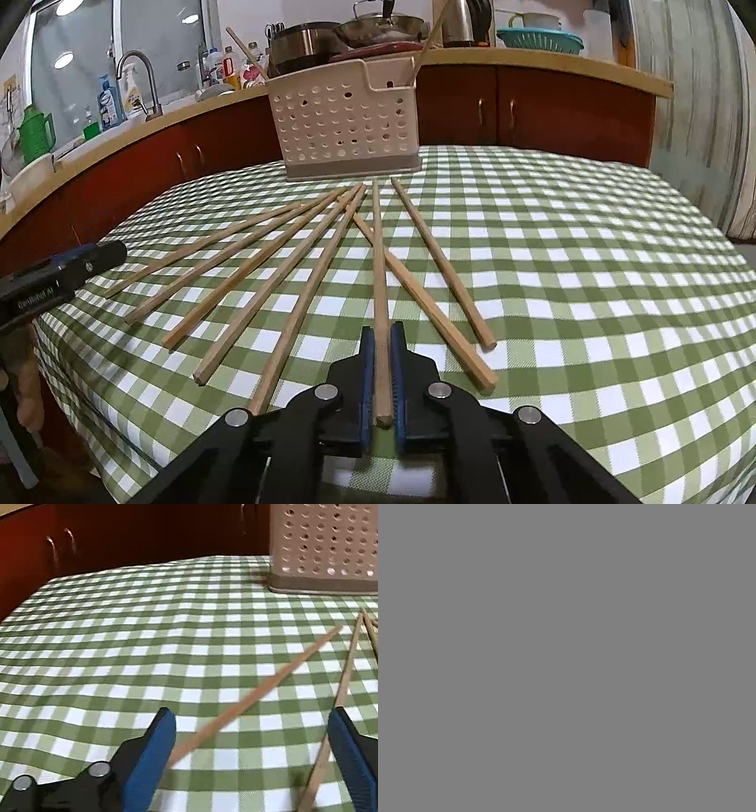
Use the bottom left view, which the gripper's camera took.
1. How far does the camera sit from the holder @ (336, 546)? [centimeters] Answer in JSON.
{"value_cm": 28.2}
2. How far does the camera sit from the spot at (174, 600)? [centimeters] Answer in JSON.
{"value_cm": 34.7}
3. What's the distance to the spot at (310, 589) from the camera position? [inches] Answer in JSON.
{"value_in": 12.8}
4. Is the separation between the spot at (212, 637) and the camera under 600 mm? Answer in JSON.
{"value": true}
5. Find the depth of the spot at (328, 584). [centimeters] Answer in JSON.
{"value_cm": 31.4}
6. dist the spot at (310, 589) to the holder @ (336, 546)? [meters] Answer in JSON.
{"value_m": 0.065}
